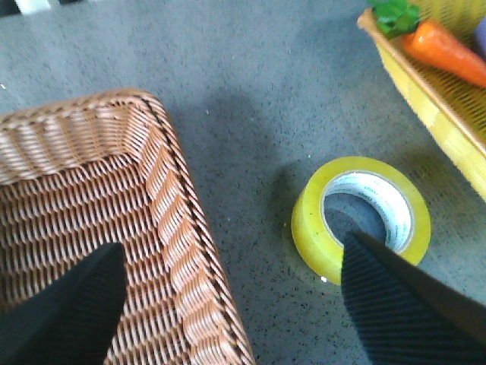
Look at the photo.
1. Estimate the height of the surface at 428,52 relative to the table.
It's 4.8 centimetres up.
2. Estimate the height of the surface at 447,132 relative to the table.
It's 4.8 centimetres up.
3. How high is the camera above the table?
It's 34.6 centimetres up.
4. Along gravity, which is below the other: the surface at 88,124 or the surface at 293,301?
It's the surface at 293,301.
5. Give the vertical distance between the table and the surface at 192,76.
Its height is 0.0 centimetres.
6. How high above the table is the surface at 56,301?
It's 26.4 centimetres up.
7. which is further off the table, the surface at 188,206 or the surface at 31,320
The surface at 31,320 is higher.
